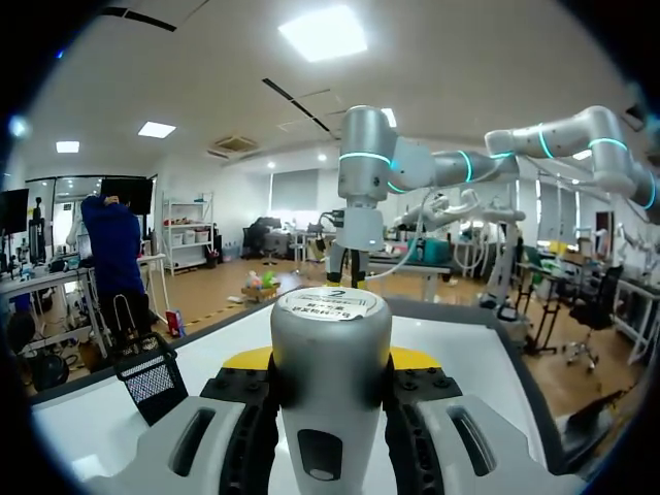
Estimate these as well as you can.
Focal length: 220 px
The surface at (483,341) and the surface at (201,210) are 5.27 m apart.
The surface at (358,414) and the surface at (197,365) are 0.34 m apart.
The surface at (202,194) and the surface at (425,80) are 4.79 m apart.
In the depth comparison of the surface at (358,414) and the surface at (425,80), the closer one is the surface at (358,414).
